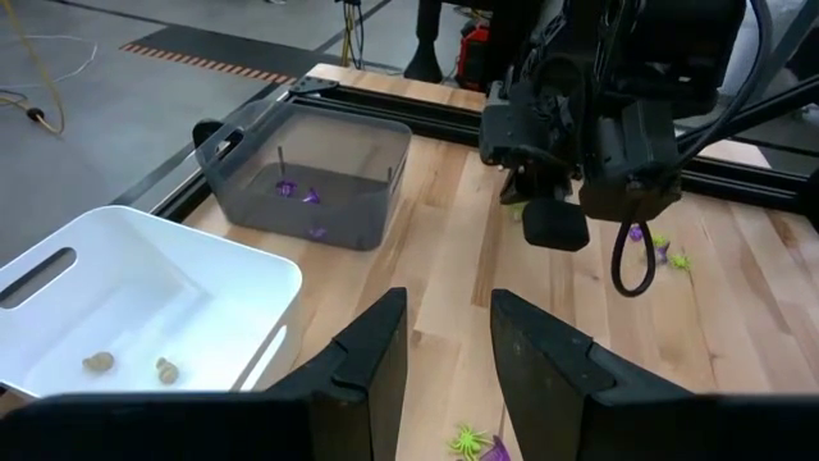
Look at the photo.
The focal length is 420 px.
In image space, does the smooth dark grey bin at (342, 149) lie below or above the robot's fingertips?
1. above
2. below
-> 1. above
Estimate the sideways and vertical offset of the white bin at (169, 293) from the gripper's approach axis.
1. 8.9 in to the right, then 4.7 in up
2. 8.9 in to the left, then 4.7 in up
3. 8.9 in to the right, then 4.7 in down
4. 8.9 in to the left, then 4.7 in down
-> 4. 8.9 in to the left, then 4.7 in down
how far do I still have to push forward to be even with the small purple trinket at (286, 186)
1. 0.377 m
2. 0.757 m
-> 1. 0.377 m
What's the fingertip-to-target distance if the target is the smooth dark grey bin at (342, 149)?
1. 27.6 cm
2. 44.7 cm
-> 2. 44.7 cm
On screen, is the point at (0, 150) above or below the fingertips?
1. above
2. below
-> 1. above
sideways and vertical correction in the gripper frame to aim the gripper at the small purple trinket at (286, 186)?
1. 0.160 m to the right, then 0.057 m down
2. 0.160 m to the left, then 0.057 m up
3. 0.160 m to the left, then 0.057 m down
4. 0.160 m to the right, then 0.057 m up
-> 3. 0.160 m to the left, then 0.057 m down
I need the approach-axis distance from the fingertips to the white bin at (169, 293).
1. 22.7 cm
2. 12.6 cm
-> 1. 22.7 cm
